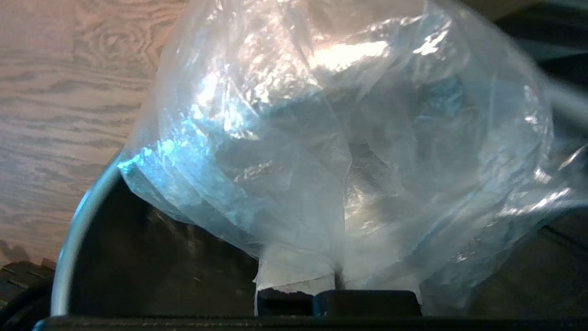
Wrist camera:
depth at pixel [71, 151]: 41 cm
estimated depth of pixel [18, 89]: 40 cm
camera depth of pixel [93, 69]: 39 cm
depth reading for pixel [44, 193]: 43 cm
pixel [119, 84] depth: 39 cm
